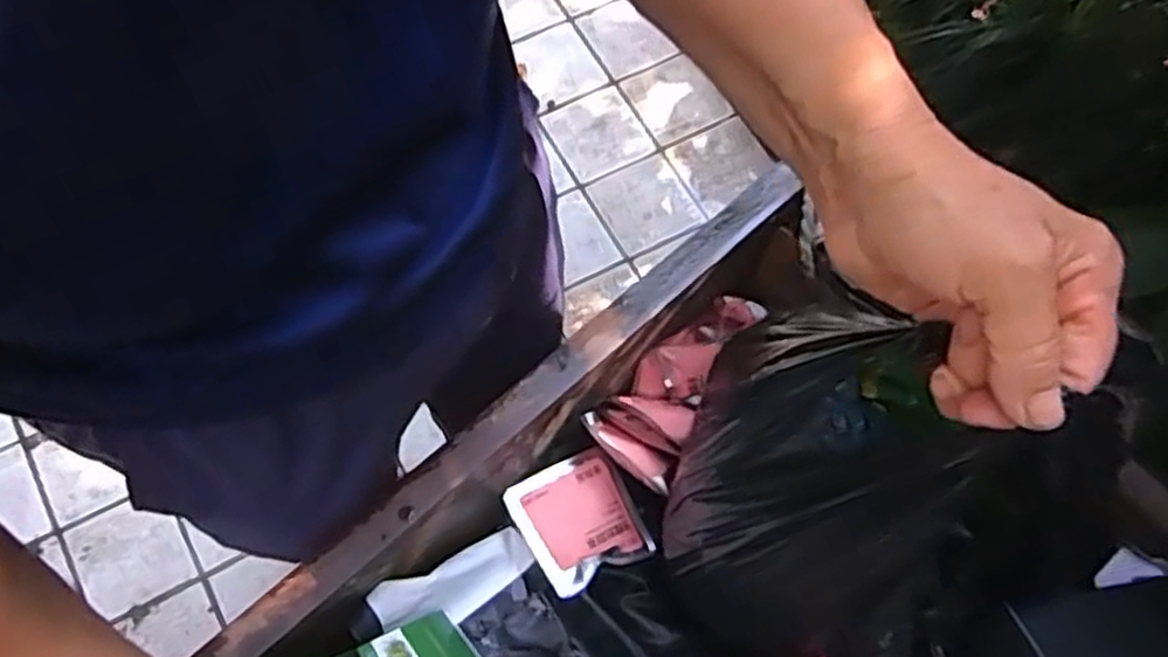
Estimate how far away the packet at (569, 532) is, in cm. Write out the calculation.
Opposite edges: (518, 483), (581, 591)
True size ≈ 10.7 cm
Apparent size = √((581 - 518)² + (591 - 483)²) = 125 px
Focal length ≈ 850 px
Depth = focal length · true size / apparent size = 850 · 10.7 / 125 = 72.8 cm
